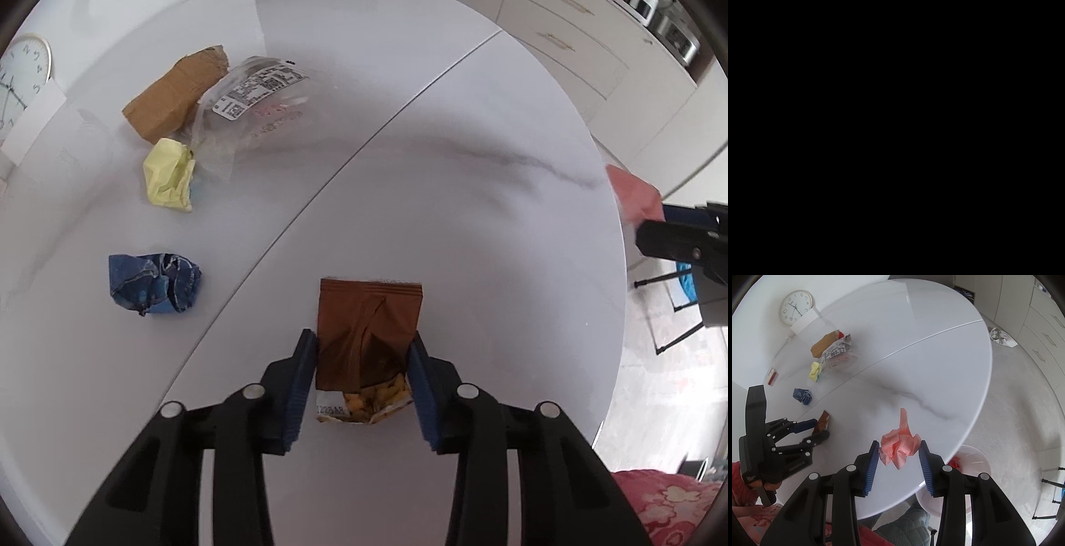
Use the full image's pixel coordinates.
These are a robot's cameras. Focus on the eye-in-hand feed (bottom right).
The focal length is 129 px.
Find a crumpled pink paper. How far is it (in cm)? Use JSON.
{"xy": [900, 443], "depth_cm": 10.8}
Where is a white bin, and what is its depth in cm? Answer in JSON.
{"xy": [975, 462], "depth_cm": 38.3}
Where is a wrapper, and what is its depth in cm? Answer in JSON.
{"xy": [823, 421], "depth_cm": 21.0}
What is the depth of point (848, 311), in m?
0.376
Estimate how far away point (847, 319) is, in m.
0.344
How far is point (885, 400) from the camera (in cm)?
20.2
